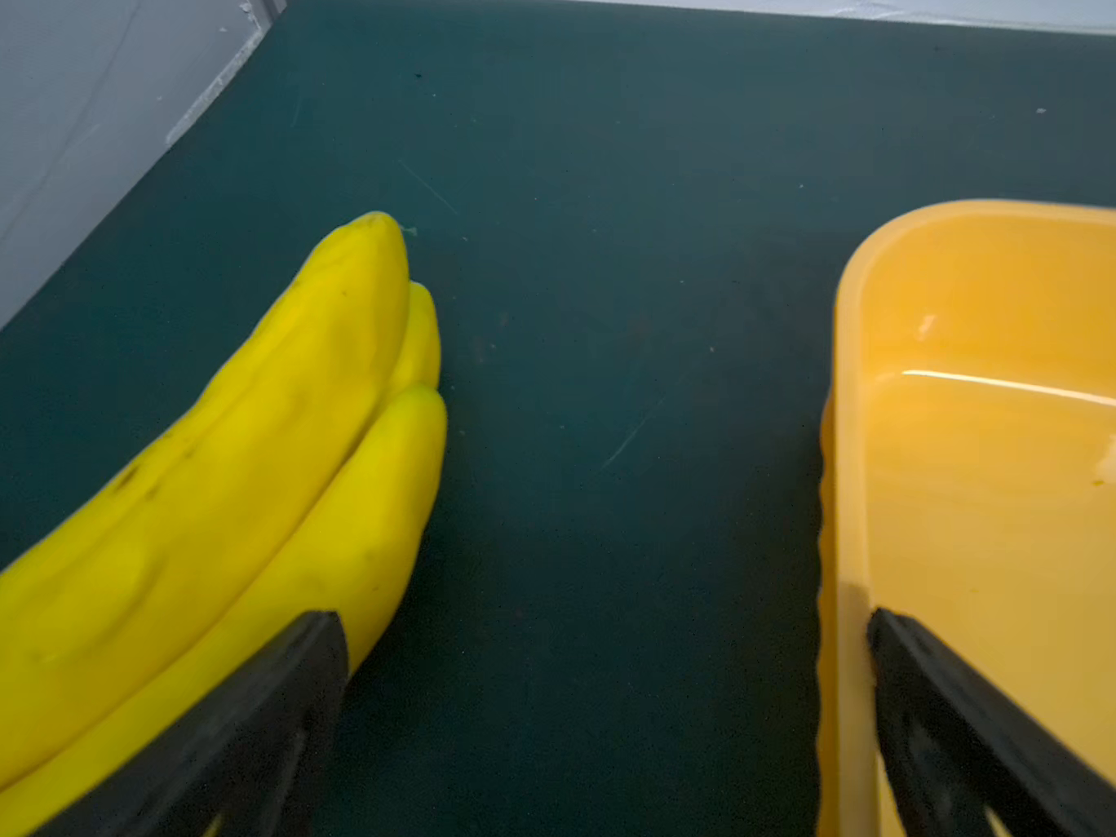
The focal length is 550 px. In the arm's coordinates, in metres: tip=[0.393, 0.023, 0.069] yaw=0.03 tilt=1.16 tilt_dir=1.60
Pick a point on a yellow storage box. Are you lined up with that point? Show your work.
Yellow storage box: at (1100, 541)
Going straight down, the gripper lands at: (608, 709)
Offset right in the picture ≈ 0.145 m
Offset up in the picture ≈ 0.038 m
Picture right, in the arm's axes = (cos(yaw), sin(yaw)) = (cos(0.03), sin(0.03)) = (1.000, 0.030)
Picture up, in the arm's axes = (-sin(yaw), cos(yaw)) = (-0.030, 1.000)
Move = offset right × picture right + offset up × picture up = 0.145 × (1.000, 0.030) + 0.038 × (-0.030, 1.000) = (0.144, 0.042) m
New position = tip + move = (0.393, 0.023) + (0.144, 0.042) = (0.537, 0.065) m
Distance to move = √(0.144² + 0.042²) = 0.150 m
Lined up (within 0.02 m)? 0.150 ≥ 0.02, so no
